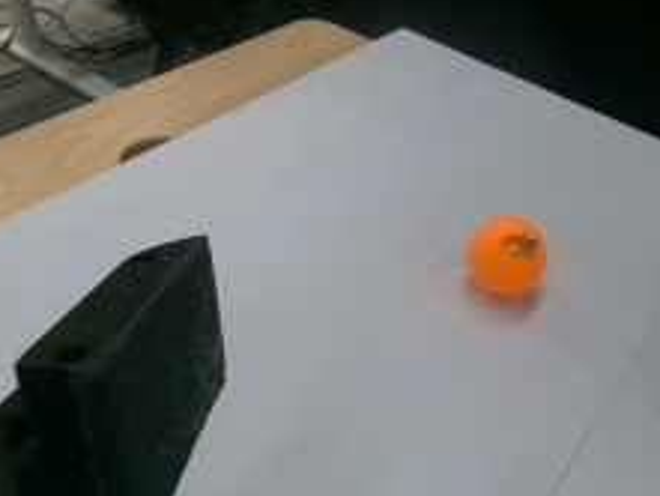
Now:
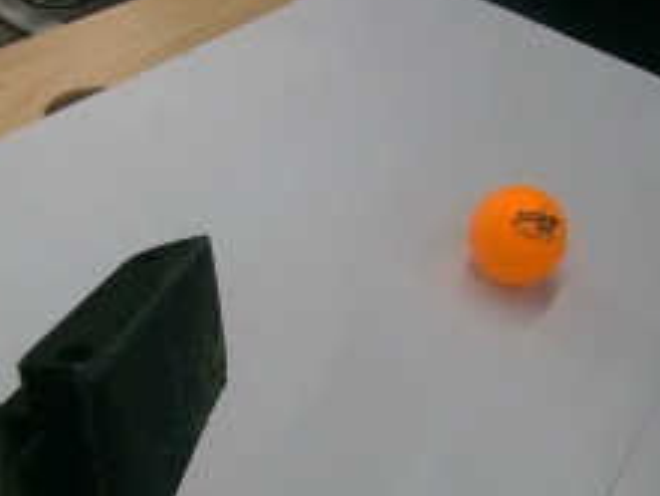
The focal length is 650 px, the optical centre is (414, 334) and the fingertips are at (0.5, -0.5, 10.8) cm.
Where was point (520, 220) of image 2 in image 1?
[506, 242]
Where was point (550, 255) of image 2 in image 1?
[532, 270]
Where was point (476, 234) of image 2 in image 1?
[473, 254]
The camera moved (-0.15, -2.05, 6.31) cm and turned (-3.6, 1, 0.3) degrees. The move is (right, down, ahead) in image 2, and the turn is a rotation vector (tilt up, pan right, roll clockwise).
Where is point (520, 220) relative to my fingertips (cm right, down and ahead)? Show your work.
In image 1: (506, 242)
Lens distortion: small
With the camera's turn undone = (506, 242) rotated by (3.6, -1, -0.3) degrees = (495, 200)
Shift in x = 495 - 520 = -25 px
Pixels from centre = 495 - 414 = 81 px
Depth = (focal length · move right - pixels from centre · move ahead) / shift = (650 · (-0.15) - 81 · 6.31) / (-25) = (-97.5 - 511.11) / (-25) = -608.61 / (-25) = 24.3 cm
Right of the camera = (x - centre x) · depth / focal length = (520 - 414) · 24.3 / 650 = 4.0 cm
Down from the camera = (y - centre y) · depth / focal length = (220 - 334) · 24.3 / 650 = -4.3 cm
From the fingertips = (right, down, depth) - fingertips = (4.0, -4.3, 24.3) - (0.5, -0.5, 10.8) = (3.5, -3.8, 13.5) cm
Would the fingertips close on that exact spot? no
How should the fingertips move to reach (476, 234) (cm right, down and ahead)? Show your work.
In image 1: (473, 254)
Lens distortion: small
With the camera's turn undone = (473, 254) rotated by (3.6, -1, -0.3) degrees = (462, 212)
Shift in y = 212 - 234 = -22 px
Pixels from centre = 212 - 334 = -122 px
Depth = (focal length · move down - pixels from centre · move ahead) / shift = (650 · (-2.05) - (-122) · 6.31) / (-22) = (-1332.5 - (-769.82)) / (-22) = -562.68 / (-22) = 25.6 cm
Right of the camera = (x - centre x) · depth / focal length = (476 - 414) · 25.6 / 650 = 2.4 cm
Down from the camera = (y - centre y) · depth / focal length = (234 - 334) · 25.6 / 650 = -3.9 cm
From the fingertips = (right, down, depth) - fingertips = (2.4, -3.9, 25.6) - (0.5, -0.5, 10.8) = (1.9, -3.4, 14.8) cm
Would the fingertips close on that exact spot? no
